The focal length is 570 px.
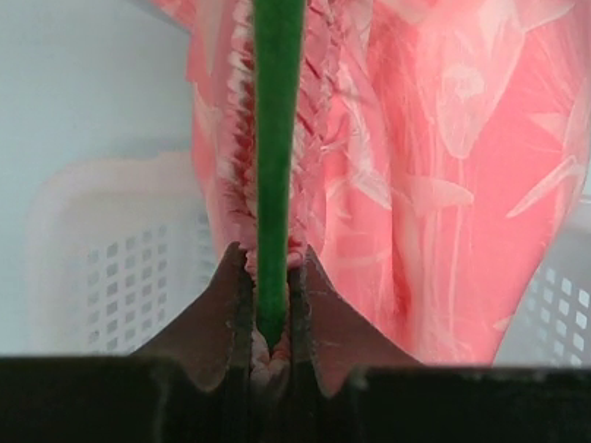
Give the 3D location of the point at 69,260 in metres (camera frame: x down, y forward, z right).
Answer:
(0.018, 0.261, -0.104)

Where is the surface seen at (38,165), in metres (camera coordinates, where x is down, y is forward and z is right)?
(-0.035, 0.349, -0.160)

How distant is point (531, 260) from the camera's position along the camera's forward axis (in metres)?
0.191

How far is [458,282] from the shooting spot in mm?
184

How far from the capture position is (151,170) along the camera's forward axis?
0.232m

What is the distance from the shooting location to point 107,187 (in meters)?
0.237

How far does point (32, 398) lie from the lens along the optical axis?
0.110 feet

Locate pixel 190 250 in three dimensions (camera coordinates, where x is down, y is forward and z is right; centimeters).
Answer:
(1.7, 34.4, -6.3)

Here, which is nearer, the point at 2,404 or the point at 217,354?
the point at 2,404

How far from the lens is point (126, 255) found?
30.1 centimetres

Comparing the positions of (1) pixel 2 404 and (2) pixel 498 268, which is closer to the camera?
(1) pixel 2 404

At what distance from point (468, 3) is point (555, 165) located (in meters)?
0.061

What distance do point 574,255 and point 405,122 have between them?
0.375ft

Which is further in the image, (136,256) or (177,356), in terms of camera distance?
(136,256)

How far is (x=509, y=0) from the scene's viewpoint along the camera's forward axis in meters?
0.192

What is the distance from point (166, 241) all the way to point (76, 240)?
0.254 ft

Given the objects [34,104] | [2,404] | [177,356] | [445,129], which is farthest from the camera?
[34,104]

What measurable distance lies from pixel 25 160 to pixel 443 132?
0.272 metres

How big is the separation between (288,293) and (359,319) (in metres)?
0.018

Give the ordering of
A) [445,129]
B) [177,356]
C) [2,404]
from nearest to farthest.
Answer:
[2,404]
[177,356]
[445,129]

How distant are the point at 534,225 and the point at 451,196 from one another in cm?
3.1

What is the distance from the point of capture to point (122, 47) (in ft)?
1.054

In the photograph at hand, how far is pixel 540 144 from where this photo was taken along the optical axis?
0.625 feet
